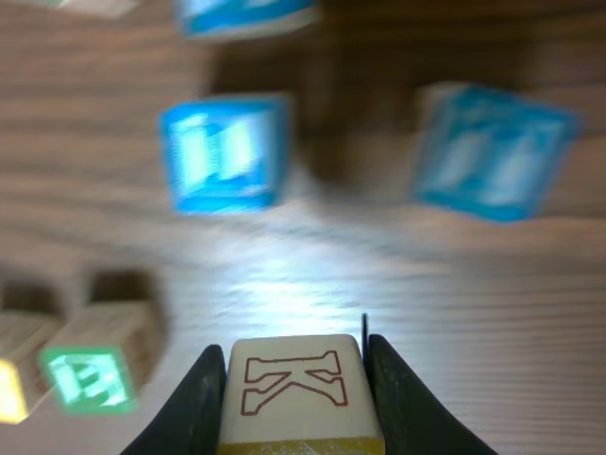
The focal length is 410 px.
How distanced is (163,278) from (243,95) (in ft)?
0.26

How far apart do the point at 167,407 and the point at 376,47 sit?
0.373ft

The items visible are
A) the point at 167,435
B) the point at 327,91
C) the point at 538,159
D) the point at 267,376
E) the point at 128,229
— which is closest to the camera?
the point at 167,435

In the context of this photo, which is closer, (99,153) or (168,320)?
(99,153)

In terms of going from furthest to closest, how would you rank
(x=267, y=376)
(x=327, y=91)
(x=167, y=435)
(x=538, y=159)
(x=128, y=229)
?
(x=128, y=229)
(x=327, y=91)
(x=538, y=159)
(x=267, y=376)
(x=167, y=435)

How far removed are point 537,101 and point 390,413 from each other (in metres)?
0.11

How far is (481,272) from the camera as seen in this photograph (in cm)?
15.1

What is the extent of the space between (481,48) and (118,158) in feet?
0.42

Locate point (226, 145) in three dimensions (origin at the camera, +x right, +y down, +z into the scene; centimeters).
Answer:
(-2.1, -2.2, 11.1)

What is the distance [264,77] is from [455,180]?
0.07m

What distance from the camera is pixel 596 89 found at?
4.95 inches

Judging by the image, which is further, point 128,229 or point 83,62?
point 128,229

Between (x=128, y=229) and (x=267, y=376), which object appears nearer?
(x=267, y=376)

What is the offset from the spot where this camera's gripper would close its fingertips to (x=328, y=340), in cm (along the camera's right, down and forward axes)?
(1.0, -0.9, -0.4)

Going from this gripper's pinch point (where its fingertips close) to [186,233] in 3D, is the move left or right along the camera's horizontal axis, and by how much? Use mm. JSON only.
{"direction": "left", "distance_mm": 41}

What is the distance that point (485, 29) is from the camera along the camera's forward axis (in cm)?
12.3

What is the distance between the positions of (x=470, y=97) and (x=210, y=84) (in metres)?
0.08

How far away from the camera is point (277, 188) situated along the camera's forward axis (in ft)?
0.38

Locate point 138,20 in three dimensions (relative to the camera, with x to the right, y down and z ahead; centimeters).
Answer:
(-5.4, -6.7, 12.9)

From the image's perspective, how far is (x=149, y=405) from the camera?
19.0cm

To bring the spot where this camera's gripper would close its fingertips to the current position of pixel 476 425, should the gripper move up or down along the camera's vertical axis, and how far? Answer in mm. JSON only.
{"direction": "down", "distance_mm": 49}

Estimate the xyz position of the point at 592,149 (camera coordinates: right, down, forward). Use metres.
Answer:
(0.091, -0.025, 0.132)

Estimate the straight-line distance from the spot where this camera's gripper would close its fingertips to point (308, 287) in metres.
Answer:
0.07

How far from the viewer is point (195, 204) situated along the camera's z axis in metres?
0.12

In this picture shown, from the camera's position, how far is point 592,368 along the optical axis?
161 millimetres

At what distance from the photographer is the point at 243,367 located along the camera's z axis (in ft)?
0.28

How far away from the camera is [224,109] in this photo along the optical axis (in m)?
0.11
